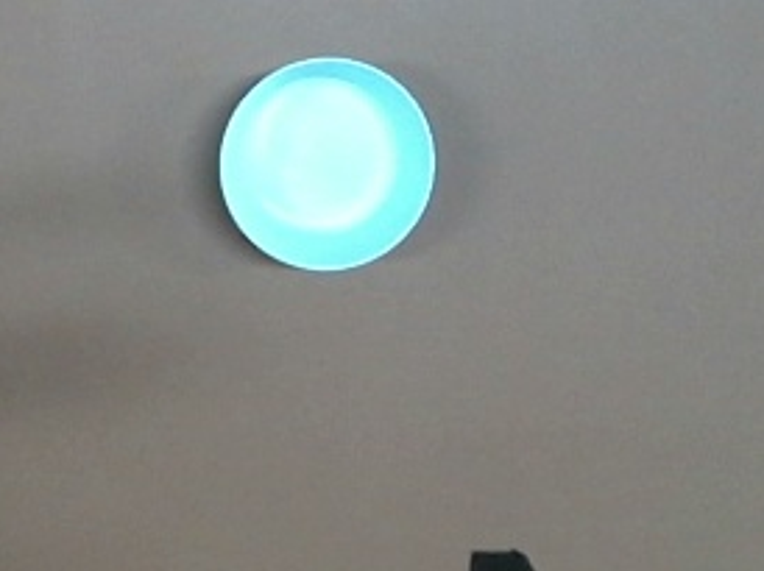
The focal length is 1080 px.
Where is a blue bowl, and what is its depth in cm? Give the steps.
Position in the image: (324, 160)
Edge pixels: (221, 164), (433, 164)
Span in the image = 433 − 221 = 212 px
Actual span ≈ 12.2 cm
Distance from the camera = focal length × actual span / span in the image = 1080 × 12.2 / 212 = 62.2 cm
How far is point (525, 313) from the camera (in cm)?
65.9
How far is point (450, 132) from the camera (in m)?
0.642
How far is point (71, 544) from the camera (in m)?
0.678
